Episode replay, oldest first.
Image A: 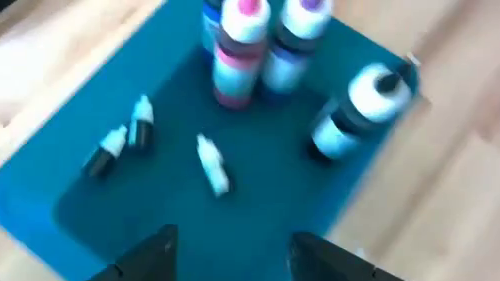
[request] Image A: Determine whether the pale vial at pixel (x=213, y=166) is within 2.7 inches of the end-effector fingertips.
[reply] No.
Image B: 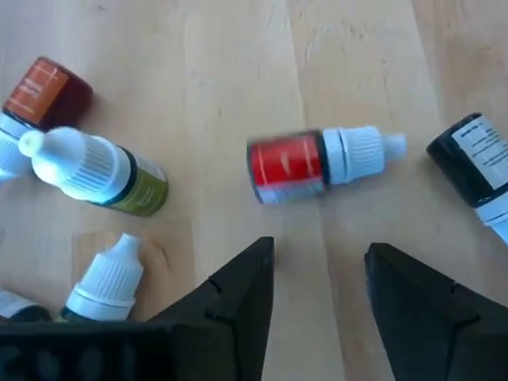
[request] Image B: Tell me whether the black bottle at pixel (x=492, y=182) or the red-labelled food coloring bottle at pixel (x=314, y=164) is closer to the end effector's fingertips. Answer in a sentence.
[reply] The red-labelled food coloring bottle is nearer.
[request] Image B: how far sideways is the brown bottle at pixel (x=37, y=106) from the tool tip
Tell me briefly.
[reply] 3.9 inches left, more or less.
